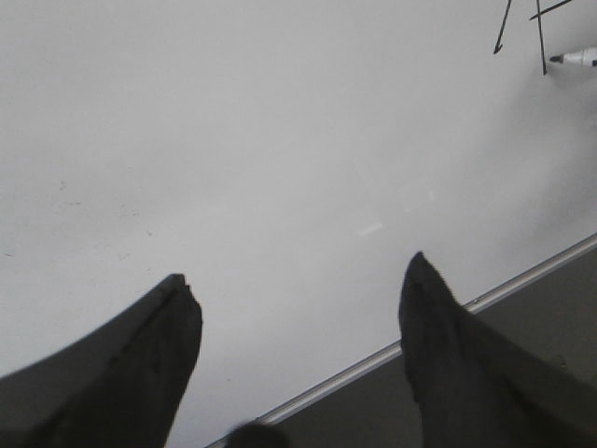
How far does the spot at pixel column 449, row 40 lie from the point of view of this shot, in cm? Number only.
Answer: 35.2
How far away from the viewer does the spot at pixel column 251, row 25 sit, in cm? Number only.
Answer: 30.8
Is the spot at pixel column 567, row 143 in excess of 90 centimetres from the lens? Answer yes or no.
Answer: No
